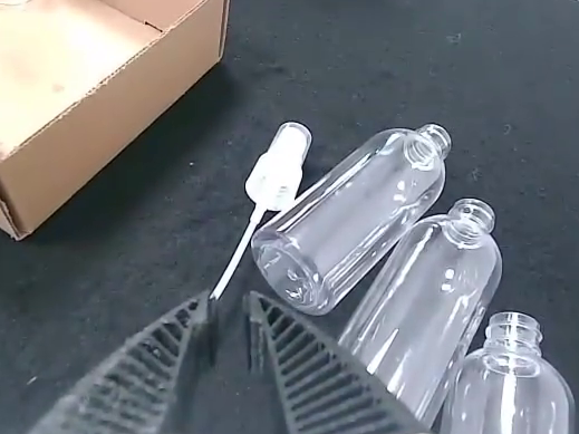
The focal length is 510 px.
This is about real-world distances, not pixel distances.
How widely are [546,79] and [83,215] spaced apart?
25.4 centimetres

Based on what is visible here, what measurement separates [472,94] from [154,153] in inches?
6.65

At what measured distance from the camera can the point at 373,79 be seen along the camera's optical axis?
0.27 meters

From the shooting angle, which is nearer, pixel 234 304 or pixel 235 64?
pixel 234 304

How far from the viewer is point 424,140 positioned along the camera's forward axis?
0.733 ft

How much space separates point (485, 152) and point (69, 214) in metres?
0.20

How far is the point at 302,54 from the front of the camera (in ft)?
0.90

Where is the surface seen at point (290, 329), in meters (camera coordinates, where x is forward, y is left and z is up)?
(0.120, 0.000, -0.027)

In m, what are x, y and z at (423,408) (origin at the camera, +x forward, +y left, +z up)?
(0.165, -0.043, -0.061)

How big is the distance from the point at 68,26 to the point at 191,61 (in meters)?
0.08

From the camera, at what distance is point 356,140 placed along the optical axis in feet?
0.82

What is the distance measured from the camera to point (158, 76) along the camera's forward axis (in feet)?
0.71

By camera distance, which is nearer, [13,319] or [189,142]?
[13,319]

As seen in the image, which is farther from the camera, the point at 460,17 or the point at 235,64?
the point at 460,17

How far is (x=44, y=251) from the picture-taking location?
19.9 cm

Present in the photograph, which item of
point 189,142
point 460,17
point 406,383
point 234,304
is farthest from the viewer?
point 460,17

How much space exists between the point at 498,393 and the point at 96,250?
0.16 m

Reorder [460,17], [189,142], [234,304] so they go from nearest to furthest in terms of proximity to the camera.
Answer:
[234,304], [189,142], [460,17]

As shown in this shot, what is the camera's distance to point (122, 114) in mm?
210

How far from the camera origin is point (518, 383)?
0.17m

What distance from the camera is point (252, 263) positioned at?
0.687 ft

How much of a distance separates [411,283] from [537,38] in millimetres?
202

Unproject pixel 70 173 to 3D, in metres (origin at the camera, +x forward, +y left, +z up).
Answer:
(0.203, 0.089, 0.018)
